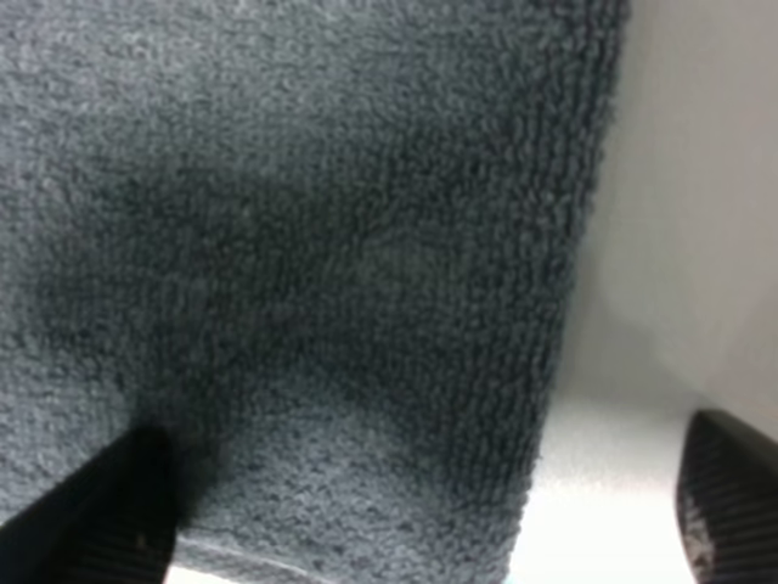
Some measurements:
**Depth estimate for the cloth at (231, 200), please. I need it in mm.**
109 millimetres

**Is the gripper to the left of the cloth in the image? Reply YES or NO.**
NO

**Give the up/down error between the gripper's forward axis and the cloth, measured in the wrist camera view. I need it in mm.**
up by 46 millimetres

